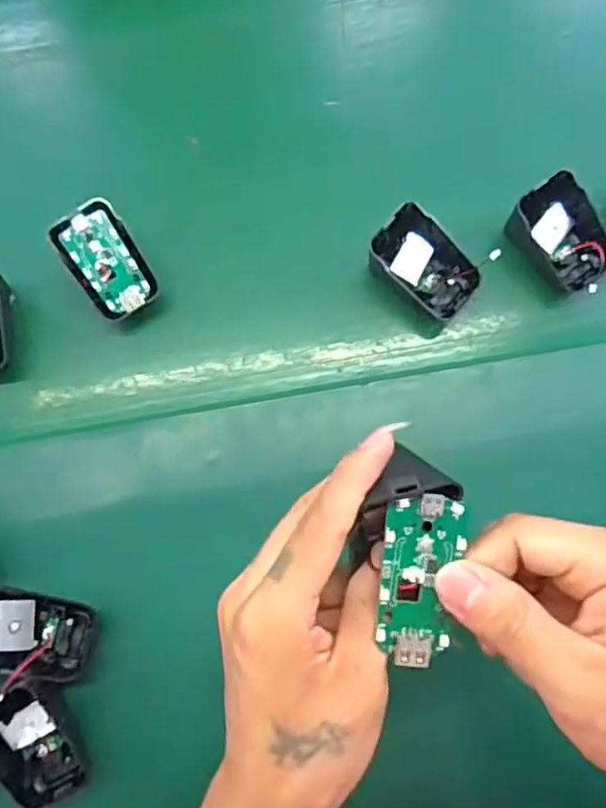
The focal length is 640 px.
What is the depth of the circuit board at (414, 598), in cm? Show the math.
Endpoints: (430, 493), (410, 668)
Actual size ≈ 6.7 cm
Size in the image = √((430 - 410)² + (668 - 493)²) = 176 px
Depth = focal length × actual size / size in the image = 640 × 6.7 / 176 = 24.4 cm
